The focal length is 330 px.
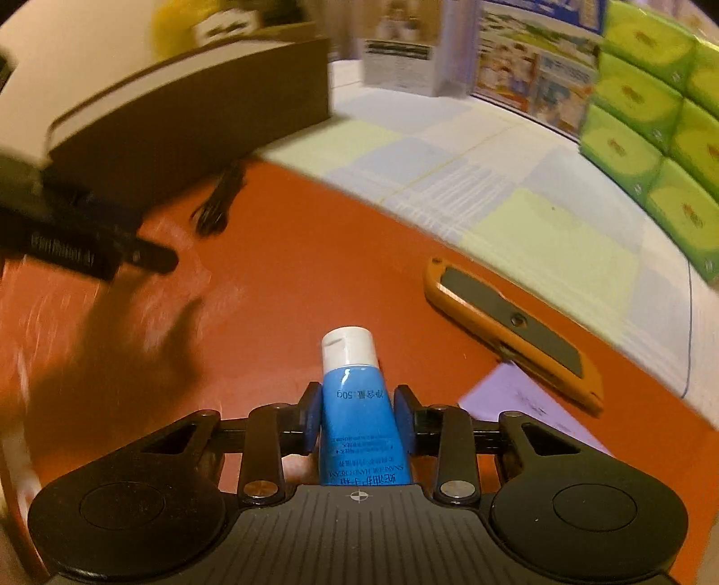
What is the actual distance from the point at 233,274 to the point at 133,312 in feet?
0.281

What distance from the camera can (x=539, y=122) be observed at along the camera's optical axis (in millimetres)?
414

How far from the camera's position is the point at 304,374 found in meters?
0.185

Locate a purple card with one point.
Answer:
(525, 405)

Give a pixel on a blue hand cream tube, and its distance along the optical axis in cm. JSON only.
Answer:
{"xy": [357, 396], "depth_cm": 12.8}

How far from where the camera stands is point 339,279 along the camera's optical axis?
0.746ft

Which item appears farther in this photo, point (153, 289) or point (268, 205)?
point (268, 205)

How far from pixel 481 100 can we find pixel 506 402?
0.526m

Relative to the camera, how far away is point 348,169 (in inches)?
12.37

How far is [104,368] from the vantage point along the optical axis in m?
0.183

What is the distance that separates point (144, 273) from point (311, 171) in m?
0.186

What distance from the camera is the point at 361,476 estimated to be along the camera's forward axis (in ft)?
0.344

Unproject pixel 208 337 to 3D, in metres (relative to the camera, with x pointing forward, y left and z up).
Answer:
(0.199, 0.096, -0.017)

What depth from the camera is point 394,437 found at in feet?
0.386

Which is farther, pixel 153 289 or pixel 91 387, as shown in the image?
pixel 153 289

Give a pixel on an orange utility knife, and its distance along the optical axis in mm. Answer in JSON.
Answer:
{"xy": [516, 328], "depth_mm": 180}

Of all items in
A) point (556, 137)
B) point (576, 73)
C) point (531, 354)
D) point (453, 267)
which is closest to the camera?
point (531, 354)

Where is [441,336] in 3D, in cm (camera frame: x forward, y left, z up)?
(19.9, -5.0, -1.6)

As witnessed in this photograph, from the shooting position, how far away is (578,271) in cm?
23.0

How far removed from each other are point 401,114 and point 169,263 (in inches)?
14.63
